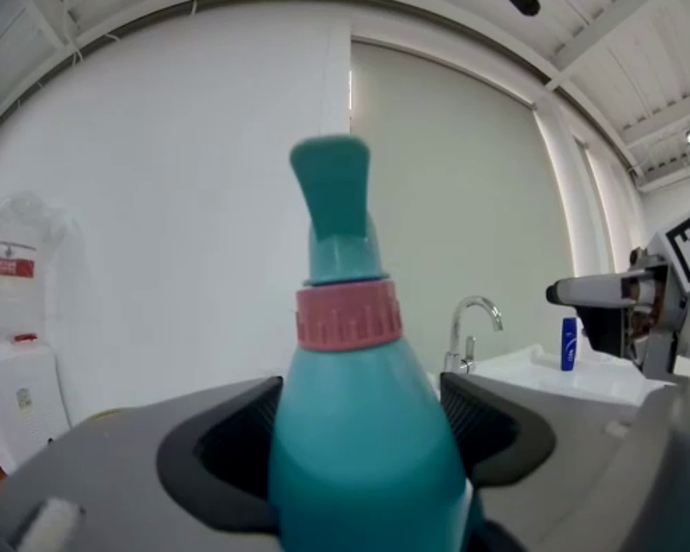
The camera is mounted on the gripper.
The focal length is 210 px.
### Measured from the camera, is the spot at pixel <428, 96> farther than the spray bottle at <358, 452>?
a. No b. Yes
b

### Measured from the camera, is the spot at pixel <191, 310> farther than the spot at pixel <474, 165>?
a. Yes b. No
b

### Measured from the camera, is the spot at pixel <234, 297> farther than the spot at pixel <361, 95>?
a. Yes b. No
b

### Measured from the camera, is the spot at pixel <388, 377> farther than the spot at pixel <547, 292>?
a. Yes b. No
b

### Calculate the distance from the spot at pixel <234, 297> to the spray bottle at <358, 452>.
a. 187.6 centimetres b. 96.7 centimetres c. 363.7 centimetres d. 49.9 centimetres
d

